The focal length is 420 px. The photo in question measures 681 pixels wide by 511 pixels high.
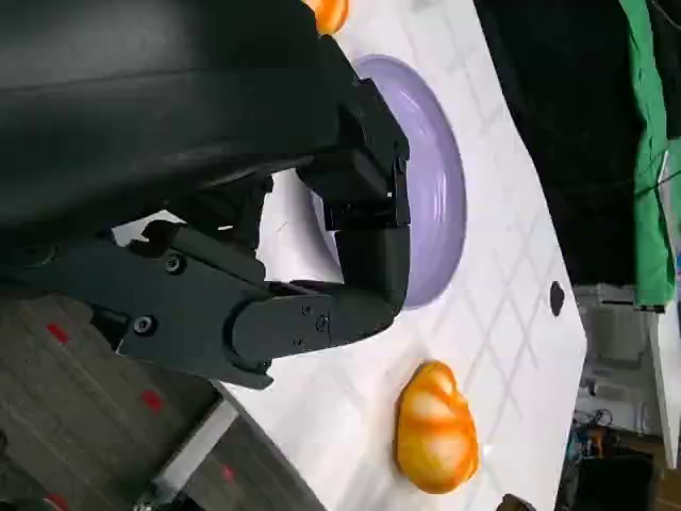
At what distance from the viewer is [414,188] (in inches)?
15.01

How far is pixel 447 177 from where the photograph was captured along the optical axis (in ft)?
1.338

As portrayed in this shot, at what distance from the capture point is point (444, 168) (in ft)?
1.336
